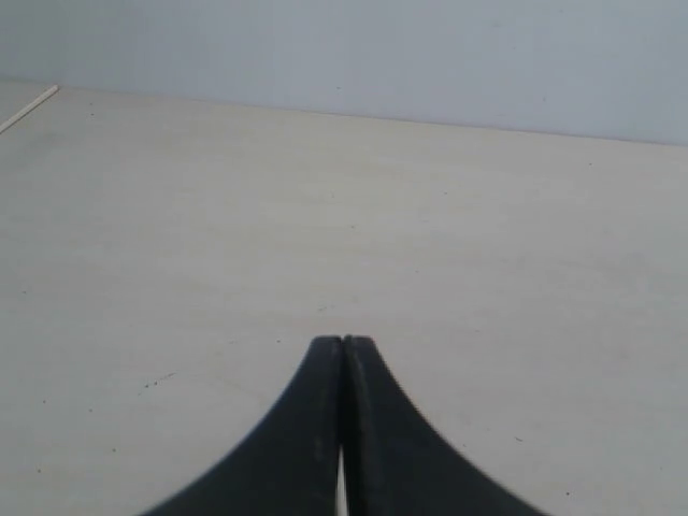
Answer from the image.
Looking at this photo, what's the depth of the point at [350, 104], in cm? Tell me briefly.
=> The camera is separated from the point at [350, 104] by 67.0 centimeters.
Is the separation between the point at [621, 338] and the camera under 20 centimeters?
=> No.
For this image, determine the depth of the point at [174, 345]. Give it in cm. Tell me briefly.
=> Relative to the camera, the point at [174, 345] sits at a depth of 34.7 centimeters.
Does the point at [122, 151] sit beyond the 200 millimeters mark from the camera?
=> Yes.
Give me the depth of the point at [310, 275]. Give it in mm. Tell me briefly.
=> In this image, the depth of the point at [310, 275] is roughly 413 millimeters.
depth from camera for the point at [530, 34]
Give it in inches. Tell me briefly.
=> From the lens, the point at [530, 34] is about 23.9 inches away.
